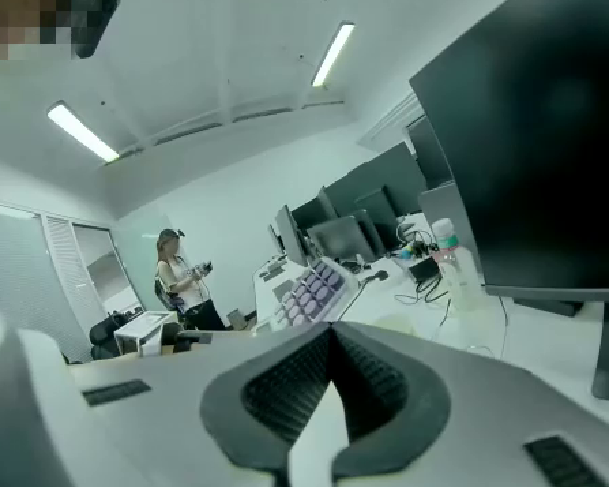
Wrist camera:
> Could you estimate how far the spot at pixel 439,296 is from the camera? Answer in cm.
44
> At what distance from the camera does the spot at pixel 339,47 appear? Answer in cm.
185
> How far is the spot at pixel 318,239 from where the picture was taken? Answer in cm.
142
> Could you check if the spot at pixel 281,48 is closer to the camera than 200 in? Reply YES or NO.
YES.
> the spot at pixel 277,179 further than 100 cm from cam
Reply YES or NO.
YES.
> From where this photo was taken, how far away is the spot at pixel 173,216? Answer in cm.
306
